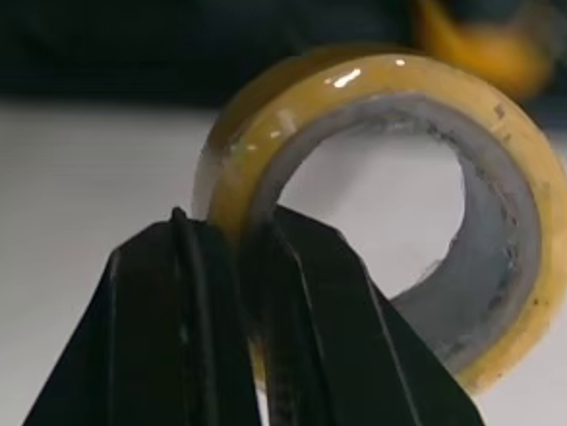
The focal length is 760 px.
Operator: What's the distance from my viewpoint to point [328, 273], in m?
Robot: 0.078
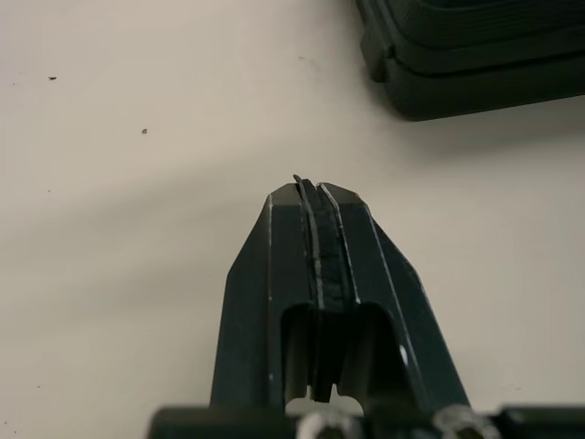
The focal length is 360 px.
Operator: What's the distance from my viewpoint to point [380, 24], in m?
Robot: 0.155
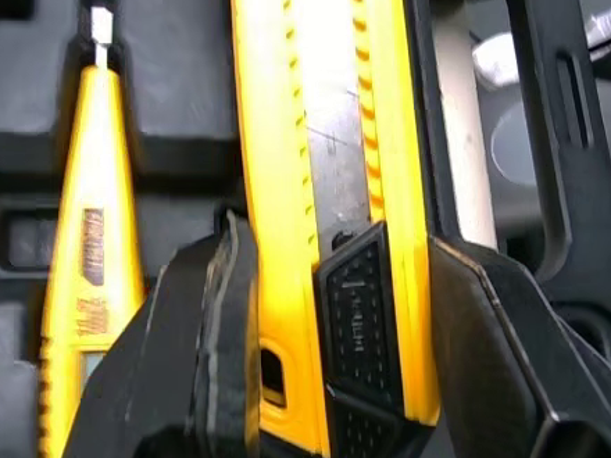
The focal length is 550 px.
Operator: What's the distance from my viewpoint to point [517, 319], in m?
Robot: 0.066
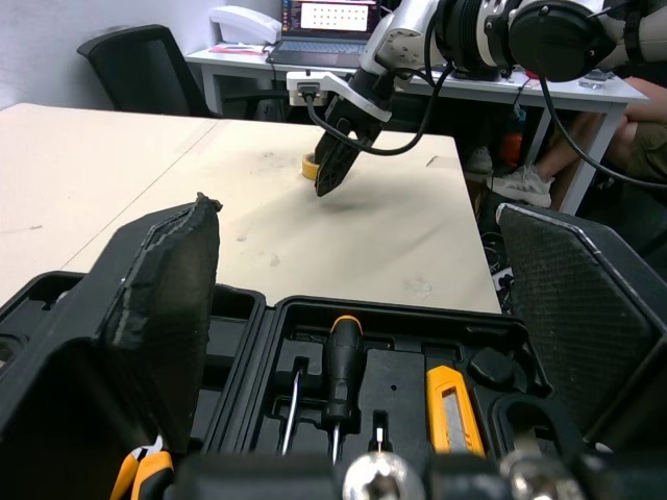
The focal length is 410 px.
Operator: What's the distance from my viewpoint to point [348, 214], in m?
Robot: 0.478
